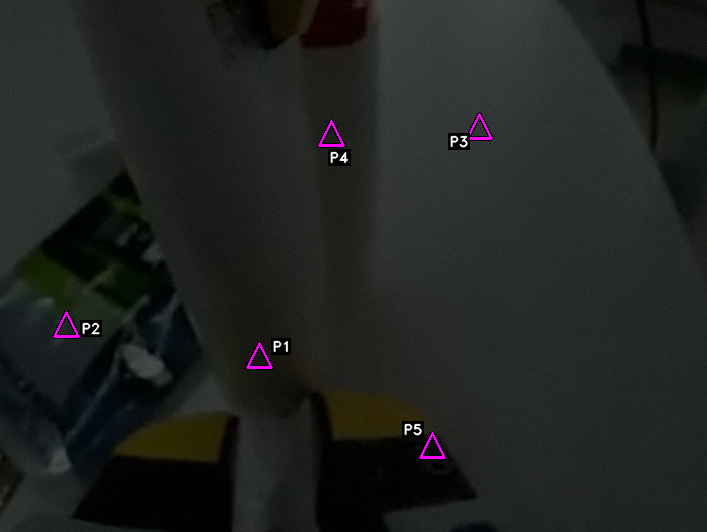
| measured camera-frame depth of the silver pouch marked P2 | 18 cm |
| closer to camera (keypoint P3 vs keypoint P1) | keypoint P1 |
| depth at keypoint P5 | 8 cm |
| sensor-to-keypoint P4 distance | 11 cm |
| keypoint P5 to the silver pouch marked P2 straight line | 17 cm |
